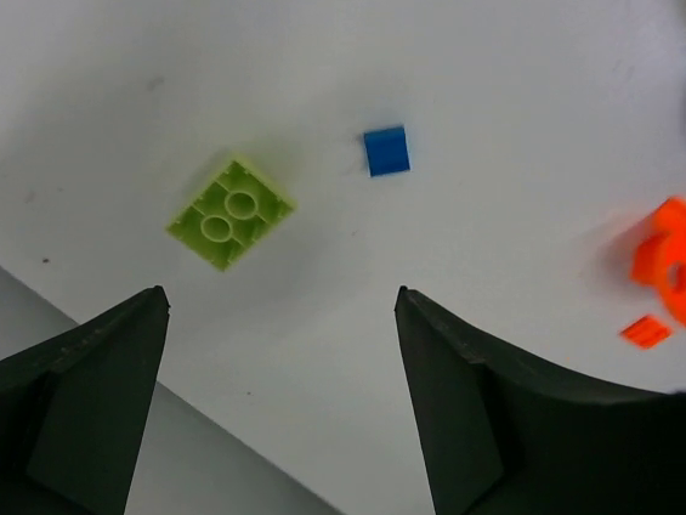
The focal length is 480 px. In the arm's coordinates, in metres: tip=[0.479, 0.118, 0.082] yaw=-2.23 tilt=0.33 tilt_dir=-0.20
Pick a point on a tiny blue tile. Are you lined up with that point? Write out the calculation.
Tiny blue tile: pixel (386, 150)
Where the gripper would land: (309, 198)
Gap right in the image ≈ 0.032 m
Gap up in the image ≈ 0.026 m
Image right, in the arm's axes = (cos(yaw), sin(yaw)) = (cos(-2.23), sin(-2.23)) = (-0.612, -0.790)
Image up, in the arm's axes = (-sin(yaw), cos(yaw)) = (0.790, -0.612)
Move = gap right × image right + gap up × image up = 0.032 × (-0.612, -0.790) + 0.026 × (0.790, -0.612) = (0.001, -0.041) m
New position = tip + move = (0.479, 0.118) + (0.001, -0.041) = (0.480, 0.077) m
Distance to move = √(0.001² + (-0.041)²) = 0.041 m
Lined up (within 0.02 m)? 0.041 ≥ 0.02, so no
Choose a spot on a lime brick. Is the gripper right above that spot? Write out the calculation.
Lime brick: pixel (231, 214)
Where the gripper would land: (309, 198)
Gap right in the image ≈ -0.027 m
Gap up in the image ≈ 0.003 m
Image right, in the arm's axes = (cos(yaw), sin(yaw)) = (cos(-2.23), sin(-2.23)) = (-0.612, -0.790)
Image up, in the arm's axes = (-sin(yaw), cos(yaw)) = (0.790, -0.612)
Move = gap right × image right + gap up × image up = -0.027 × (-0.612, -0.790) + 0.003 × (0.790, -0.612) = (0.019, 0.019) m
New position = tip + move = (0.479, 0.118) + (0.019, 0.019) = (0.498, 0.137) m
Distance to move = √(0.019² + 0.019²) = 0.027 m
Lined up (within 0.02 m)? 0.027 ≥ 0.02, so no
